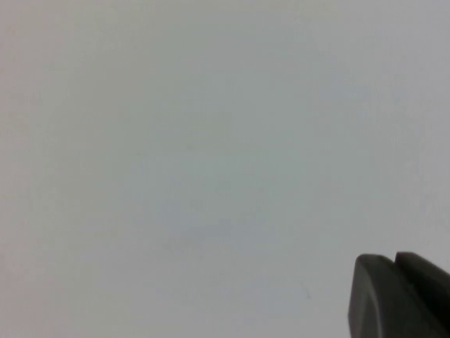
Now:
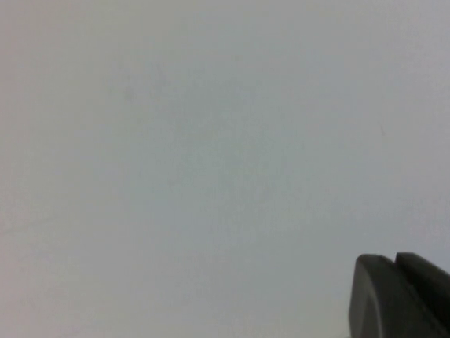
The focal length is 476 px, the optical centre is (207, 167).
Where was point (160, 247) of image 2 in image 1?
out of view
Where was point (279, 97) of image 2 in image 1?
[181, 279]
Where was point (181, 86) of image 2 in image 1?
[40, 289]
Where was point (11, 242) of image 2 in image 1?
out of view
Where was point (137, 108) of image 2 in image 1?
out of view
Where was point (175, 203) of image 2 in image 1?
out of view
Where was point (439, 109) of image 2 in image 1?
hidden
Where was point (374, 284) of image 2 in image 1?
on the gripper
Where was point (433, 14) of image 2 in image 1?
[359, 160]
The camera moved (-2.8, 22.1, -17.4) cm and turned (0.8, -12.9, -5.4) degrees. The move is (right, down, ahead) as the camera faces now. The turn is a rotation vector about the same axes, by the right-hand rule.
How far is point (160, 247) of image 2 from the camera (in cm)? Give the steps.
In image 1: out of view, so can't triangulate
Depth ≈ 70.0 cm
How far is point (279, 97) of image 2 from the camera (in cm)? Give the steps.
In image 1: (181, 279)
Lens distortion: small
Corrected for the turn = (181, 279) rotated by (-0.8, 12.9, 5.4) degrees = (278, 289)
Parallax in y = 289 - 97 = 192 px
Pixels from centre = 289 - 167 = 122 px
Depth = (focal length · move down - pixels from centre · move ahead) / parallax = (476 · 22.1 - 122 · (-17.4)) / 192 = (10519.6 - (-2122.8)) / 192 = 12642.4 / 192 = 65.8 cm
